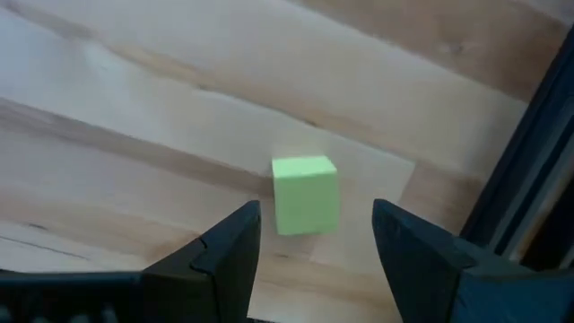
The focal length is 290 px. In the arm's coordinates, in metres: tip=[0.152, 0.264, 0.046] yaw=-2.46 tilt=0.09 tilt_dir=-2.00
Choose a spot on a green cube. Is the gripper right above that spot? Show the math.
Green cube: at (305, 194)
Where the gripper would land: (310, 181)
Error right in the image: about -0.002 m
Error up in the image: about -0.006 m
Image right, in the arm's axes = (cos(yaw), sin(yaw)) = (cos(-2.46), sin(-2.46)) = (-0.777, -0.630)
Image up, in the arm's axes = (-sin(yaw), cos(yaw)) = (0.630, -0.777)
Move = error right * image right + error up * image up = -0.002 * (-0.777, -0.630) + (-0.006) * (0.630, -0.777) = (-0.002, 0.006) m
New position = tip + move = (0.152, 0.264) + (-0.002, 0.006) = (0.150, 0.270) m
Length of the move = sqrt((-0.002)^2 + 0.006^2) = 0.006 m
Lined up (within 0.02 m)? 0.006 < 0.02, so yes
